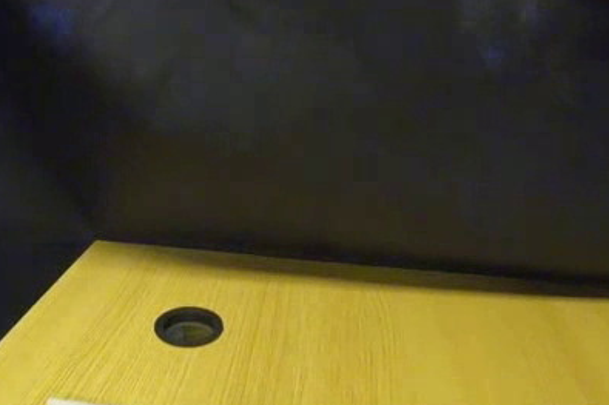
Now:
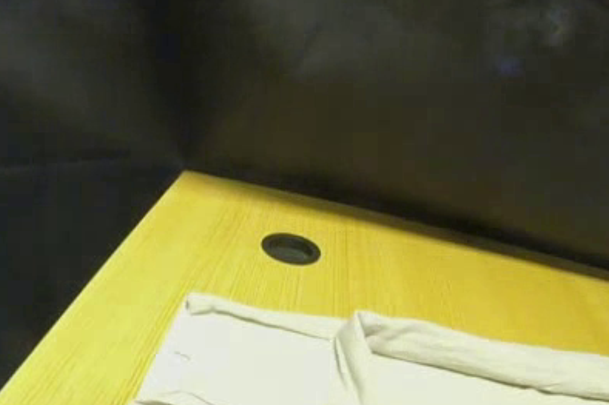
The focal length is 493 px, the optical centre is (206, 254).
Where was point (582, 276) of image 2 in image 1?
[566, 298]
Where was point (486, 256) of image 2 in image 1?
[440, 295]
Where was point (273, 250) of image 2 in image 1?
[167, 330]
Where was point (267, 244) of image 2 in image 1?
[161, 324]
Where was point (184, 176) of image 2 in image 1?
[91, 249]
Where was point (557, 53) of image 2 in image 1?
[477, 38]
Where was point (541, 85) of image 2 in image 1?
[467, 81]
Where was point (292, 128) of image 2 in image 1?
[181, 182]
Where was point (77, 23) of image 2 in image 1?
out of view
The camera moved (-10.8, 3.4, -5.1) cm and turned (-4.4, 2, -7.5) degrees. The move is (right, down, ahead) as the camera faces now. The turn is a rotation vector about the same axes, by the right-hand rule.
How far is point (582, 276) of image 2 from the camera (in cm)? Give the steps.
In image 1: (566, 298)
Lens distortion: too large to triangulate
Depth by eye ~ 45.6 cm
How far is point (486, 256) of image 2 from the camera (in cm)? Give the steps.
In image 1: (440, 295)
Lens distortion: too large to triangulate
Depth by eye ~ 46.6 cm
